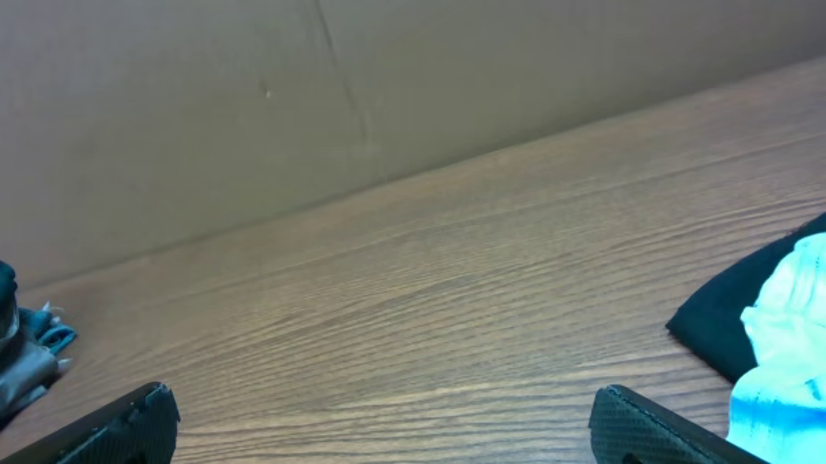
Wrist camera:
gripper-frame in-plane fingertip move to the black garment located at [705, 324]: 8 in right; 3 in down
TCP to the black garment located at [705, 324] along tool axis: 6 in
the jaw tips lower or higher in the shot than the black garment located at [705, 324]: lower
